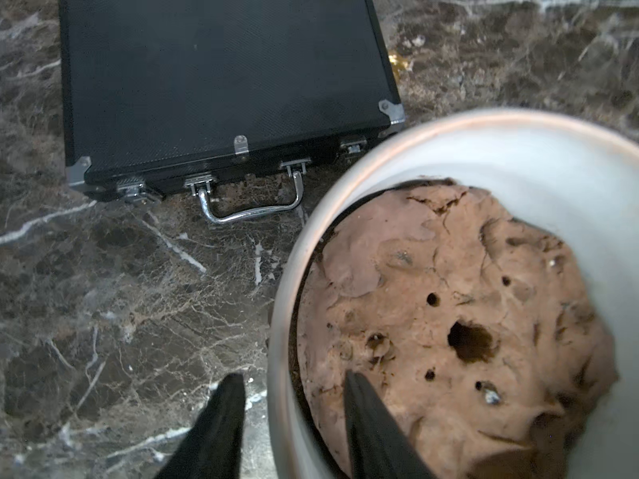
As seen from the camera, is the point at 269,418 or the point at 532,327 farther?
the point at 532,327

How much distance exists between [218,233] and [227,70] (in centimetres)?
14.4

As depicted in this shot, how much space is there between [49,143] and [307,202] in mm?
289

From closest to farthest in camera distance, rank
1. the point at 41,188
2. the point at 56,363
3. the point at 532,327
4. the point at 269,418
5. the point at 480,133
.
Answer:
the point at 269,418 → the point at 480,133 → the point at 532,327 → the point at 56,363 → the point at 41,188

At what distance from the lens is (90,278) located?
24.6 cm

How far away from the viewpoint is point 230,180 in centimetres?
26.8

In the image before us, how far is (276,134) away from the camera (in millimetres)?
229

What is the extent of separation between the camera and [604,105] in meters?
0.342

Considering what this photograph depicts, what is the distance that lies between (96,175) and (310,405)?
23.2 cm

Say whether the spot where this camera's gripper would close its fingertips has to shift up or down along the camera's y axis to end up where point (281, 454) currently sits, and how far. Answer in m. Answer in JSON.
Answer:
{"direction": "down", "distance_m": 0.021}

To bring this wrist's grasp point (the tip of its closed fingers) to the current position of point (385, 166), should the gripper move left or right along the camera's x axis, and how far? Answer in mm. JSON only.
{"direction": "right", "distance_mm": 38}

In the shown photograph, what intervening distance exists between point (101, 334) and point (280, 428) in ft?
0.805

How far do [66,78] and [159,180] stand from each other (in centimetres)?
11.7

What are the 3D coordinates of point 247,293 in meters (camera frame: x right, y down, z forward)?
(-0.072, 0.050, 0.262)

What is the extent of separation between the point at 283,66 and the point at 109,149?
167mm

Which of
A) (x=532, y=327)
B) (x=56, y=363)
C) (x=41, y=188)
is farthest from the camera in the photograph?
(x=41, y=188)

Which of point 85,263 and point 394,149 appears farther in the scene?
point 85,263

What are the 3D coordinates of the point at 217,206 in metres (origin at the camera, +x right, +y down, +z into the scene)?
(-0.108, -0.033, 0.272)

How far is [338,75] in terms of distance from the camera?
24.5cm

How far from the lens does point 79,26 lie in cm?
22.3

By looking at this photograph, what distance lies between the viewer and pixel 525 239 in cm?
17.9

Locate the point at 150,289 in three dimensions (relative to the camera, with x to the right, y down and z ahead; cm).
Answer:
(-16.8, 4.6, 25.1)

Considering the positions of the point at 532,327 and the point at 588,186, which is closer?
the point at 588,186

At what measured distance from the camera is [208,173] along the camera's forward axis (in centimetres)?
23.9

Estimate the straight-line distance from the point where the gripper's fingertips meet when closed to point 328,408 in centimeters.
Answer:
6.4

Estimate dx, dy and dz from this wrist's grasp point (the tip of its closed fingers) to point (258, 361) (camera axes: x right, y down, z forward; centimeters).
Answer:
(-4.9, 6.1, 15.7)

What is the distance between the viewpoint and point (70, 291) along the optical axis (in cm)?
24.2
